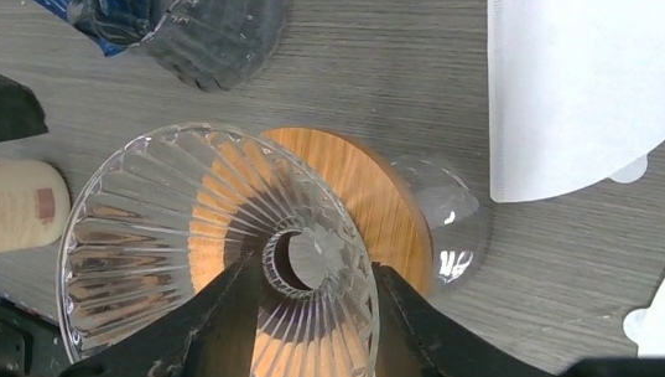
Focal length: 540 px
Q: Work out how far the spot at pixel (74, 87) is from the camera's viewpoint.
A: 18 inches.
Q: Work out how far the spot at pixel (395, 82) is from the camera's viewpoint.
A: 13 inches.
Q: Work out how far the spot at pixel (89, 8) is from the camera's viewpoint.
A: 13 inches.
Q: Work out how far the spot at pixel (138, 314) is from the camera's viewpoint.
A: 7 inches.
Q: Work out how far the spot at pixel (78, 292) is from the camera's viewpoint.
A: 6 inches.
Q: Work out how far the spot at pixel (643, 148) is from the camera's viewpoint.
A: 11 inches.
